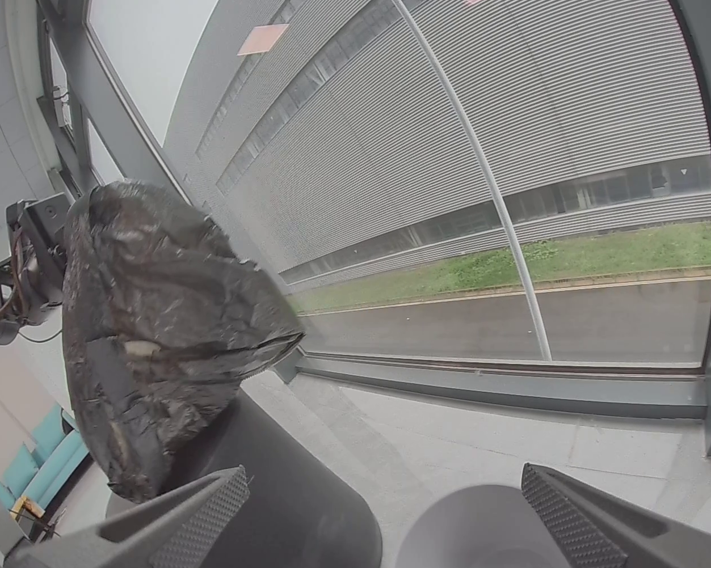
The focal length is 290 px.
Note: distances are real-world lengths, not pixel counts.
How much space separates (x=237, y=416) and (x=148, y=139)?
1089 mm

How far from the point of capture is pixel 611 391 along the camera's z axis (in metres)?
0.420

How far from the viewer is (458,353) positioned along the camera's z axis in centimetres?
72.8

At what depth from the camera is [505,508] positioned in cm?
28.9

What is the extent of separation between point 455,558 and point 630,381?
46.1 centimetres

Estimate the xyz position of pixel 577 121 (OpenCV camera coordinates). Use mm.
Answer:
(279, -221, 300)

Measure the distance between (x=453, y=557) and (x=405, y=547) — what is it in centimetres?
12.6

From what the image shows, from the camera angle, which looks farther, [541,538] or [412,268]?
[412,268]

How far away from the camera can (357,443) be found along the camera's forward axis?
0.759 metres

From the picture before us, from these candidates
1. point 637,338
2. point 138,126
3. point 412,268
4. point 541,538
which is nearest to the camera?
point 541,538

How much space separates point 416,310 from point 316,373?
66.6 cm

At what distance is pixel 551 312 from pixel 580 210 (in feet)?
0.698

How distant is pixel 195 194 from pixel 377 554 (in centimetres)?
119.5

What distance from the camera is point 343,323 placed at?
0.964 meters

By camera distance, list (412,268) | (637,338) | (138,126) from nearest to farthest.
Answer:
(637,338)
(412,268)
(138,126)

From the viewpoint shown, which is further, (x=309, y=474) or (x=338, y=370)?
(x=338, y=370)

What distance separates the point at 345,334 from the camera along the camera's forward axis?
100.6 centimetres

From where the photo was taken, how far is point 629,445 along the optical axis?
0.348 meters

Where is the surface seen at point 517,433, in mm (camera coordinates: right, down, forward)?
(343, 311, 519)

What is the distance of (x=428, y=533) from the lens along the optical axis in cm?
29.7

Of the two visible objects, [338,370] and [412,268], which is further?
[338,370]

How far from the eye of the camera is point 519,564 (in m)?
0.299

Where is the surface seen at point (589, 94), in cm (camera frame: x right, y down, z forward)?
(28.1, -24.8, 27.2)
